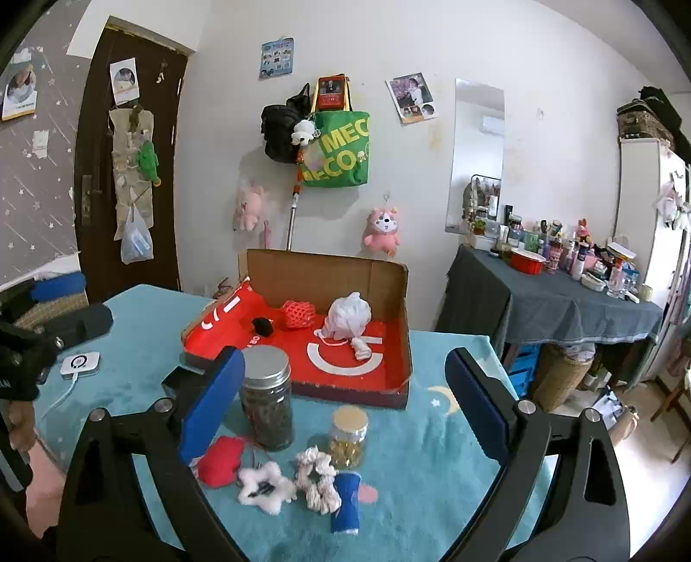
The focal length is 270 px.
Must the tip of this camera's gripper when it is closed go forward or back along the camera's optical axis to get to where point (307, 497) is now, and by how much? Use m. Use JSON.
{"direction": "forward", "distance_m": 0.062}

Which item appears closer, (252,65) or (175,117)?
(252,65)

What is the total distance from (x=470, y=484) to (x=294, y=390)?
0.270 meters

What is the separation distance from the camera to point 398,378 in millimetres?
387

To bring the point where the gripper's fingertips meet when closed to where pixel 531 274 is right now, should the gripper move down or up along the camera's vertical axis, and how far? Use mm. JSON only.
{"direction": "up", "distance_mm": 42}

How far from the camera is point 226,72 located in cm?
120.4

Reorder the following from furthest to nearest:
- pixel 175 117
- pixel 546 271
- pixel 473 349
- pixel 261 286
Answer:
1. pixel 175 117
2. pixel 546 271
3. pixel 261 286
4. pixel 473 349

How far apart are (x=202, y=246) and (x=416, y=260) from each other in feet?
4.497

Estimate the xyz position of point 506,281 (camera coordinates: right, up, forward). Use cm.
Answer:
(56.5, -2.1, 80.1)

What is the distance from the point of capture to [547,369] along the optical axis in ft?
3.319

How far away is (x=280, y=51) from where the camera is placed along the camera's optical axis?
1130 millimetres

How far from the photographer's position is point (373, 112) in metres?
1.203

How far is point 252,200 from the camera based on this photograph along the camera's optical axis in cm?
136.9

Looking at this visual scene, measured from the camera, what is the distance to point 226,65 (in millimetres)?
1185

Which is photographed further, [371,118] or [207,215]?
[207,215]

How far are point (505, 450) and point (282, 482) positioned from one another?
25.0 centimetres

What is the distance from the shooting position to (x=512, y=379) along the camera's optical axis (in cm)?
106.6

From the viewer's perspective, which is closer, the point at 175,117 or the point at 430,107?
the point at 430,107

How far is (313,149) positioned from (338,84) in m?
0.391

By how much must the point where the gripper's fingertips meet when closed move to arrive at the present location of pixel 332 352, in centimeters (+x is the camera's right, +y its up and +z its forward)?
(-2.0, -10.0, 33.6)

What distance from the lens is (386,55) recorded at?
3.521ft

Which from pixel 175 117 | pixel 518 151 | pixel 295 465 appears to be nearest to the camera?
pixel 295 465

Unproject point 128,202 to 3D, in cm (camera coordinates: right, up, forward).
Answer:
(-119.4, 40.7, 108.8)

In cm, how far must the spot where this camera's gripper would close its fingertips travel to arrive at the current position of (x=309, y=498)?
19.2

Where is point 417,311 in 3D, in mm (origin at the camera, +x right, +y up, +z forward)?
(436, -210, 1517)

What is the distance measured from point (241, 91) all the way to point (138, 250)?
3.594 feet

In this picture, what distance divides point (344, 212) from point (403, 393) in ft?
3.905
